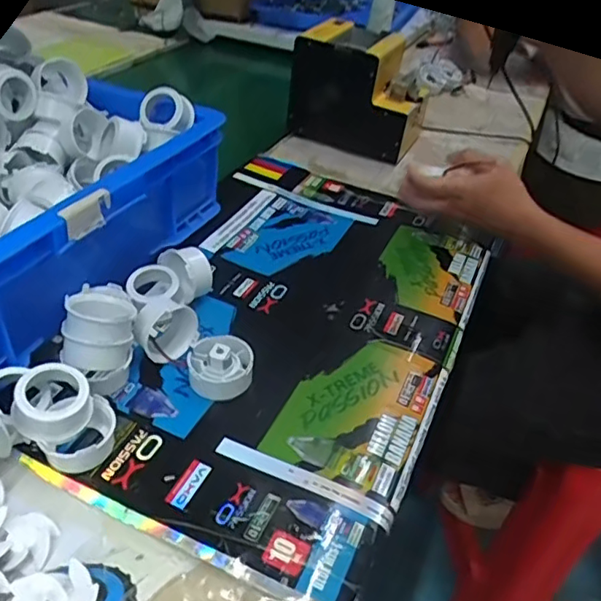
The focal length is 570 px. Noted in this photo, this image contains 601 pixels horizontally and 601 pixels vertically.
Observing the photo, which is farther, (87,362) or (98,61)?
(98,61)

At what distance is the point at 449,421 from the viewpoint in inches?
28.49

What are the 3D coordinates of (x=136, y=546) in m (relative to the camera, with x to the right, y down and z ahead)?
(-0.108, 0.161, 0.374)

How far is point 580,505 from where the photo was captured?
0.81 m

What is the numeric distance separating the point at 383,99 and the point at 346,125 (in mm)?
63

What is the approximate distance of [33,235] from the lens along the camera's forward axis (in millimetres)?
431

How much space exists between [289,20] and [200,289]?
3.188 feet

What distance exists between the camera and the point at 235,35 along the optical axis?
123.6 centimetres

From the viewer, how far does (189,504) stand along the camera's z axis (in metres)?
0.40

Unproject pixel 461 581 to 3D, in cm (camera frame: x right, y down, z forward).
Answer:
(28.0, 48.9, 99.2)

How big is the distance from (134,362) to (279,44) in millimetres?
955

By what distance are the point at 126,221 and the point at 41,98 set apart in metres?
0.17

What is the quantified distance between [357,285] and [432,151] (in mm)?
376

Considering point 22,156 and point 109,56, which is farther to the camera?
point 109,56

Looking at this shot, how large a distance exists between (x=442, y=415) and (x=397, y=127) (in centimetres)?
40.4

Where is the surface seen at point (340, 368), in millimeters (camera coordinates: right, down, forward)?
(35, 60, 505)

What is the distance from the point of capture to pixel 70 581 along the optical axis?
1.129ft

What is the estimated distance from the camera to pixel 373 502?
1.334ft

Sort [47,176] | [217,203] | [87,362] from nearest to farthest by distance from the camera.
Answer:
[87,362] → [47,176] → [217,203]

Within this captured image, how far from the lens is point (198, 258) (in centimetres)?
53.6

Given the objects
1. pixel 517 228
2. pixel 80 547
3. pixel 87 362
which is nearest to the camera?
pixel 80 547

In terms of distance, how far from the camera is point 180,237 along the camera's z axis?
61.9 cm

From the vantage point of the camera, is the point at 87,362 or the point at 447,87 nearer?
the point at 87,362
